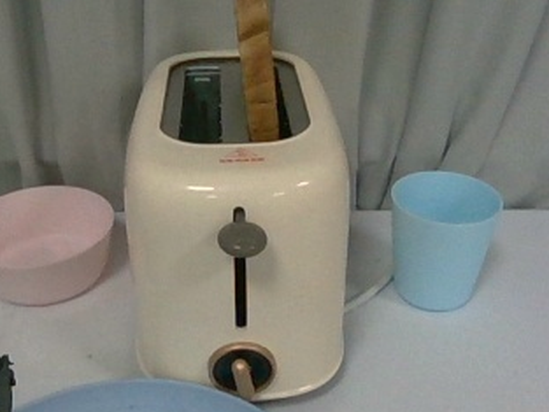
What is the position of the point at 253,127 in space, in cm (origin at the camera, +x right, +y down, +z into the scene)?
(-1.3, -4.7, 42.0)

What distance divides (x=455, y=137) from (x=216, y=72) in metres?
0.21

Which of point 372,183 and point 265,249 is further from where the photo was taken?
point 372,183

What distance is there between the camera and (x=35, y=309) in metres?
0.51

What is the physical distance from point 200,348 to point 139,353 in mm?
58

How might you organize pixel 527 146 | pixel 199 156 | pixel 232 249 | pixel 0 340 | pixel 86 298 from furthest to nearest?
pixel 527 146
pixel 86 298
pixel 0 340
pixel 199 156
pixel 232 249

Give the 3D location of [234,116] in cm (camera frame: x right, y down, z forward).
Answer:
(-2.6, -5.6, 43.7)

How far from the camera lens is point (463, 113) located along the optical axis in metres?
0.57

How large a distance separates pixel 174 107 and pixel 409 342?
228 millimetres

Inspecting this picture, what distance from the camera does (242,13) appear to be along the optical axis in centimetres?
40.3

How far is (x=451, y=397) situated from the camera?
452 millimetres

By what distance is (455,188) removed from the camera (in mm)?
532

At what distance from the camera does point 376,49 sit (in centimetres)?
53.7

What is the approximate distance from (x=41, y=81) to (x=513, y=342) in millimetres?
403

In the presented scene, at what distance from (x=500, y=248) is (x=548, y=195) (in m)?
0.09

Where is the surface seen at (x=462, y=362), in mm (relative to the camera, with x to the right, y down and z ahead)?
(125, 105, 480)

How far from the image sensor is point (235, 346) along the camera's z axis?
395 millimetres

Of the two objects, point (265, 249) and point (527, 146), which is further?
point (527, 146)

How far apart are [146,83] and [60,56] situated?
0.08 metres

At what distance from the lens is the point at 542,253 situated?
1.946 ft

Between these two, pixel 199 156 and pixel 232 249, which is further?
pixel 199 156

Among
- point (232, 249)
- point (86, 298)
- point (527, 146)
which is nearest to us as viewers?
point (232, 249)

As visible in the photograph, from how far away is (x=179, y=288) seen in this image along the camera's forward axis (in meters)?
0.38
